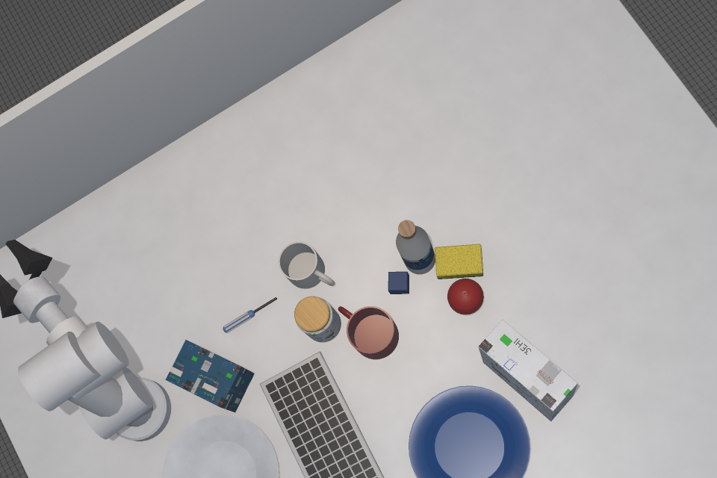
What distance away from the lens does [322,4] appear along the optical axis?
81.17 inches

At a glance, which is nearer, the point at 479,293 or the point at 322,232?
the point at 479,293

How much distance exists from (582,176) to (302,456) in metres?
0.74

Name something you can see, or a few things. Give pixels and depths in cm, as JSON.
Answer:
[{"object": "box", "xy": [210, 376], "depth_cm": 198.1}, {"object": "cube", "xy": [399, 282], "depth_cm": 203.5}]

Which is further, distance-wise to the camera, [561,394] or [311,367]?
[311,367]

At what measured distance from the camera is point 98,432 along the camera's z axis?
1.92m

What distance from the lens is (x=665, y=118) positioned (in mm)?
2071

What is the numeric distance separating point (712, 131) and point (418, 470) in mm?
841

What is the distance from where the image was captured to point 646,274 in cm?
200.4

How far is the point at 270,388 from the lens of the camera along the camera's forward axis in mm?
2043

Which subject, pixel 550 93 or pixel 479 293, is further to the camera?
pixel 550 93

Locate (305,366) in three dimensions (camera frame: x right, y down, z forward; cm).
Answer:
(-10.0, 23.9, 204.3)

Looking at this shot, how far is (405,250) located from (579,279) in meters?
0.35

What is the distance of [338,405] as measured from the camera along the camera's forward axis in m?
2.02

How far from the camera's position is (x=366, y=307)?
1.99 meters

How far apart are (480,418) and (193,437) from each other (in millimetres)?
539

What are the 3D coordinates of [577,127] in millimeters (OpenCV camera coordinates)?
(422, -215, 2093)

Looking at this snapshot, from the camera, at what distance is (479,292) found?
1.99 metres
